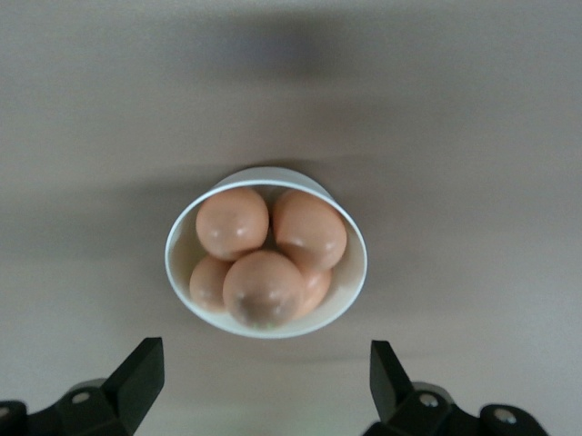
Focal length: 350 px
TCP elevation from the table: 10.5 centimetres
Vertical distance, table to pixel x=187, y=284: 4.3 centimetres
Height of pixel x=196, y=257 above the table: 2.7 centimetres
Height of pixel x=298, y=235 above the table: 4.9 centimetres
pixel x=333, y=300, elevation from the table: 4.3 centimetres
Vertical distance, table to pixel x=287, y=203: 3.2 centimetres
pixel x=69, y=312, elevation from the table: 0.0 centimetres
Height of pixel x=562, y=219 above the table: 0.0 centimetres
